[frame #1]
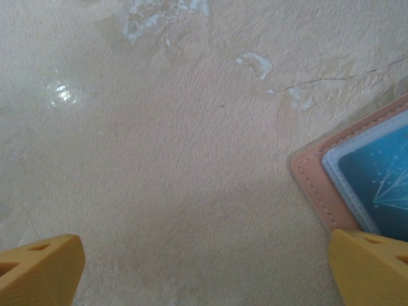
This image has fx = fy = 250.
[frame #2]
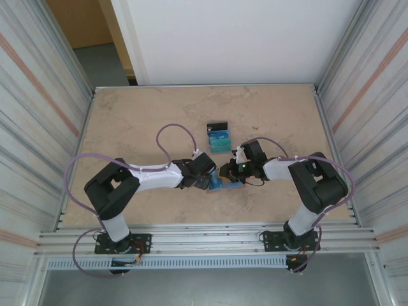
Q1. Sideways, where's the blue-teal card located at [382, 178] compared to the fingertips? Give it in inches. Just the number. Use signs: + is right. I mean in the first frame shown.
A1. +2.4

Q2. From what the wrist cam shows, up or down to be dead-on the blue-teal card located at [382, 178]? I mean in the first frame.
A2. up

